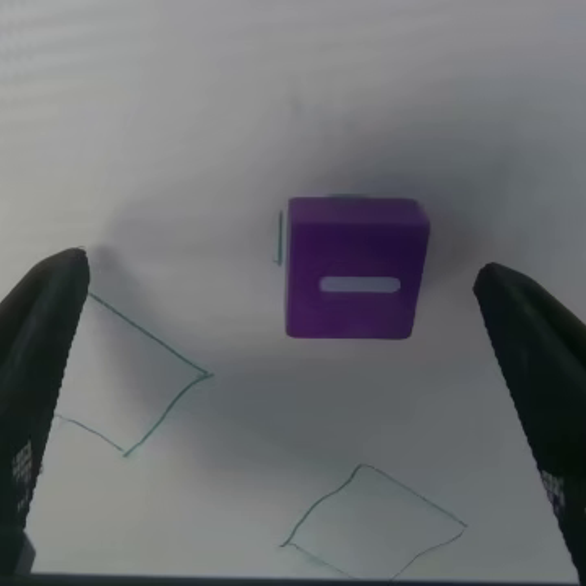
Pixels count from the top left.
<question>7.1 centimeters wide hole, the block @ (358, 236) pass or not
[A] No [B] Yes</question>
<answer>B</answer>
